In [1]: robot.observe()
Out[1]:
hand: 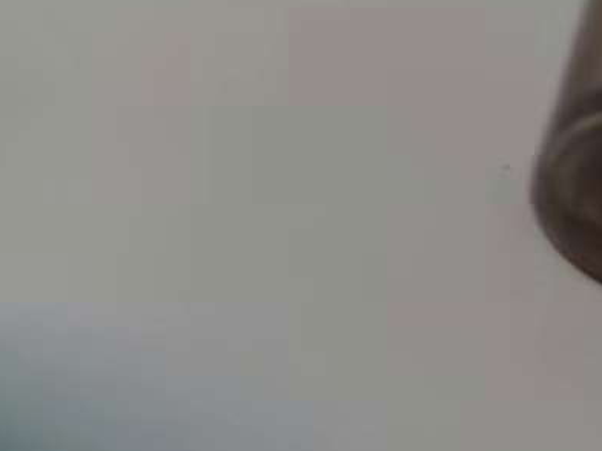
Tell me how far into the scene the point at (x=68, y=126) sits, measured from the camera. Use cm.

Roughly 28.2 centimetres.

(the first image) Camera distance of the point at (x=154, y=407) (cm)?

About 23.8 centimetres from the camera.

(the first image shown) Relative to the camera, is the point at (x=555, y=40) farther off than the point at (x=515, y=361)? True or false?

true

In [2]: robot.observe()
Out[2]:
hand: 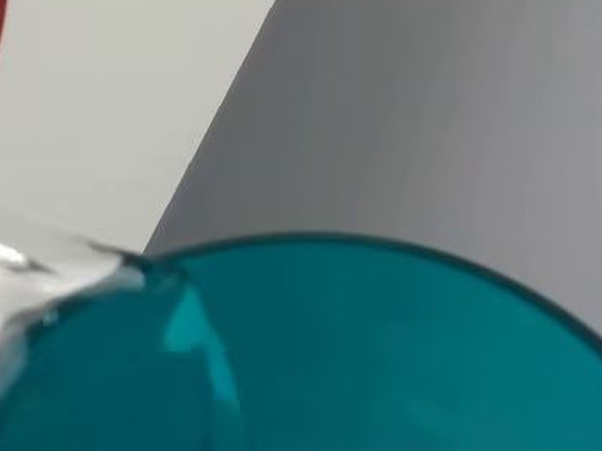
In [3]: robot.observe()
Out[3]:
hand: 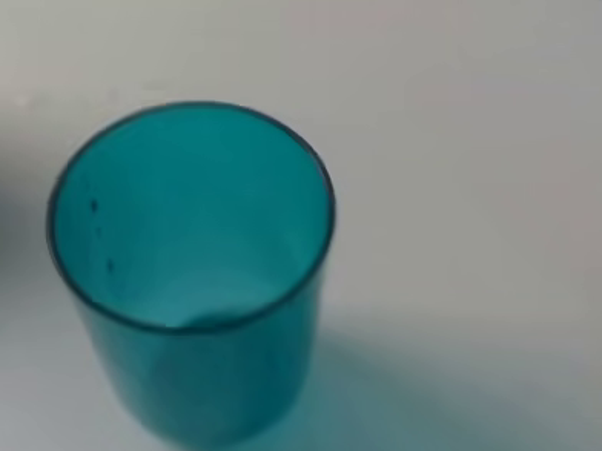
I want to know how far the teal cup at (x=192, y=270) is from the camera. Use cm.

33.3 centimetres or so.

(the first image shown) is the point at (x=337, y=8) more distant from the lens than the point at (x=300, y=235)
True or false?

true

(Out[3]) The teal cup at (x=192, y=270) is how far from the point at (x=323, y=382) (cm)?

roughly 6.1 centimetres

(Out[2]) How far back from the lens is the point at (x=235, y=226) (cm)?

That's 43.8 centimetres.

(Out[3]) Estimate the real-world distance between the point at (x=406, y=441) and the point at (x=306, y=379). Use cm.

Best guess: 4.0 centimetres.

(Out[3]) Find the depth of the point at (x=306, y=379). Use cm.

About 32.4 centimetres.

